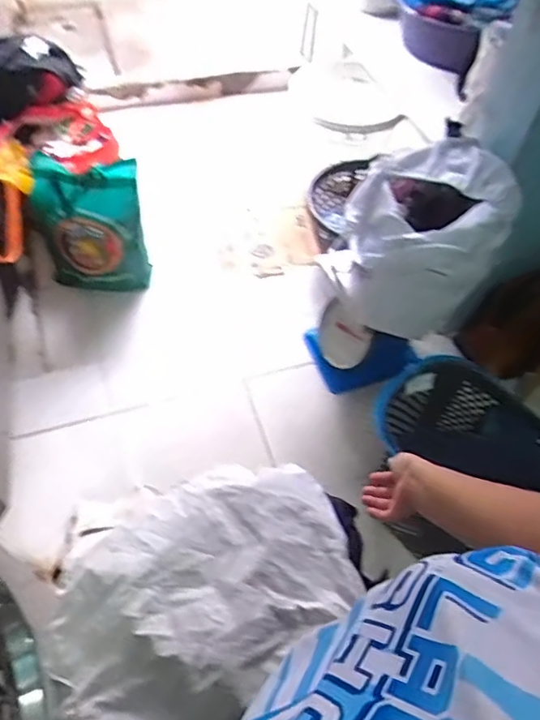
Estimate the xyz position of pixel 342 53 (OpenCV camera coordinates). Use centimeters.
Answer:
(26.7, -112.8, 210.9)

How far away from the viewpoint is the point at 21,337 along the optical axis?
170.9 centimetres

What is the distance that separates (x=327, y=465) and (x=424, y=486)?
0.963m

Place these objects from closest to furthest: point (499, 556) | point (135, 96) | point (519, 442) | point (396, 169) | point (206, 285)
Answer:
point (499, 556), point (519, 442), point (396, 169), point (206, 285), point (135, 96)

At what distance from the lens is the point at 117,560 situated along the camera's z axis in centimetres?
92.8

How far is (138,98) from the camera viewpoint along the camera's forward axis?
7.881ft

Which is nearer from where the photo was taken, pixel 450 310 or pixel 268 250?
pixel 450 310

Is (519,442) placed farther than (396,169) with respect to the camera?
No

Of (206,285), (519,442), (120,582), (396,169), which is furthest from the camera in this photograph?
(206,285)

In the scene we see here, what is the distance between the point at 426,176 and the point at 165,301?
92.7 centimetres

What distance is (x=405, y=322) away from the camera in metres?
1.394

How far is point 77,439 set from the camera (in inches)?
61.66

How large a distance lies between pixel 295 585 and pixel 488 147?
112.7 cm

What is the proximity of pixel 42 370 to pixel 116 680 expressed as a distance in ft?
3.462

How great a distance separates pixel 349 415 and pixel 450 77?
113.5 cm

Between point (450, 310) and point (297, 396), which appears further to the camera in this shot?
point (297, 396)

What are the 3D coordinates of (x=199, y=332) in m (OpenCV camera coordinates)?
(-0.229, -0.090, 1.849)

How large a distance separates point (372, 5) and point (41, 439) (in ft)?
5.937

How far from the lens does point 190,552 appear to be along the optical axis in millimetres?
926

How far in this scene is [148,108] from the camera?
2.391 m

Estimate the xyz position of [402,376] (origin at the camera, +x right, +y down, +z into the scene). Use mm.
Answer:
(290, 36, 1254)

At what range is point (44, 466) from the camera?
1508 millimetres

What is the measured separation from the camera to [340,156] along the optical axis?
2216 millimetres
